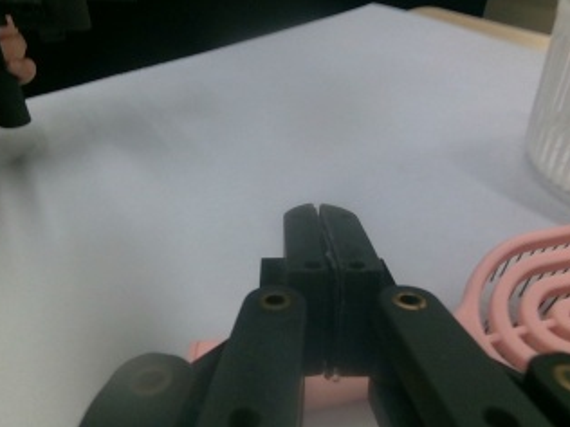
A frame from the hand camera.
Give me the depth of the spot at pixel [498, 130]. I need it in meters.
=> Roughly 0.281 meters from the viewpoint.
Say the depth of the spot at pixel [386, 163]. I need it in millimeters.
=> Maybe 268 millimeters.
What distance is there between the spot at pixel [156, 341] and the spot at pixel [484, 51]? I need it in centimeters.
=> 39.5 centimeters
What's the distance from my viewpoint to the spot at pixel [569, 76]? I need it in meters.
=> Its depth is about 0.208 meters.
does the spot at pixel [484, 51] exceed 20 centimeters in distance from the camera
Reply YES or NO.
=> YES
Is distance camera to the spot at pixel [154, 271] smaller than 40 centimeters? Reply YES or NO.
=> YES
